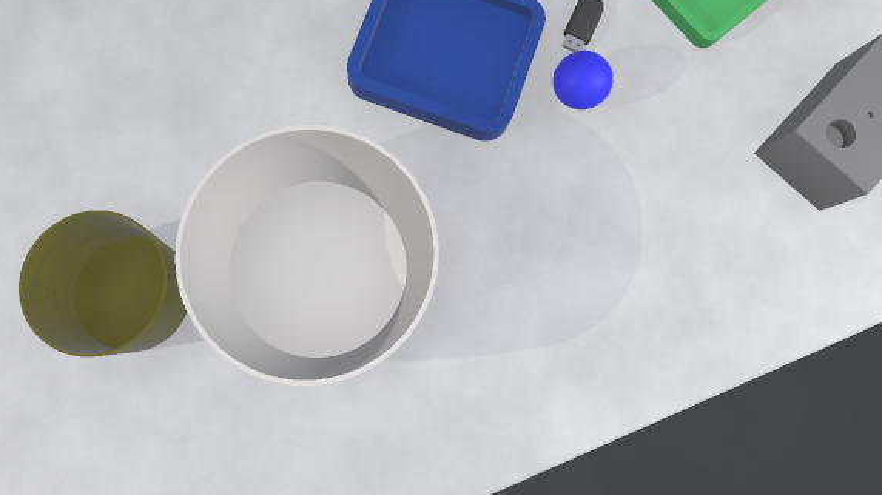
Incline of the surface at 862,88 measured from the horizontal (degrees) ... 0
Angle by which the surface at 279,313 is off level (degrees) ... 0
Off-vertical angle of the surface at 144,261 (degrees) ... 90
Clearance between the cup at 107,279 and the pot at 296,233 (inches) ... 0.3
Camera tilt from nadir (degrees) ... 10
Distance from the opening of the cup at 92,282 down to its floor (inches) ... 2.6
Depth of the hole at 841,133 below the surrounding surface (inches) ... 0.5
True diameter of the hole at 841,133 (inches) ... 0.7
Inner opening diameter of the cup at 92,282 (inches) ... 3.2
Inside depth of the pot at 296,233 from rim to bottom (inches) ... 2.9
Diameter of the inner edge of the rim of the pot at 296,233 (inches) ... 5.7
